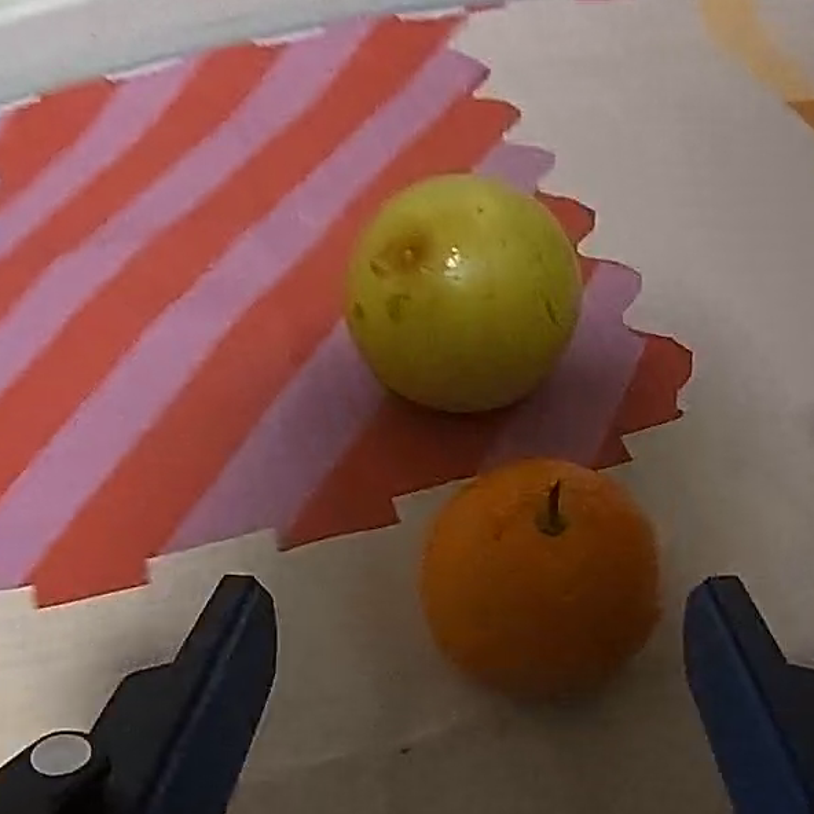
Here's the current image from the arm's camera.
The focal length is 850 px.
Q: If the big orange at column 541, row 561 were pushed to the left in the image, would it end up nearer the photo's centre?
A: yes
Q: Suppose a sheet of paper hides the photo's left half. Would most of the big orange at column 541, row 561 be hidden?
A: no
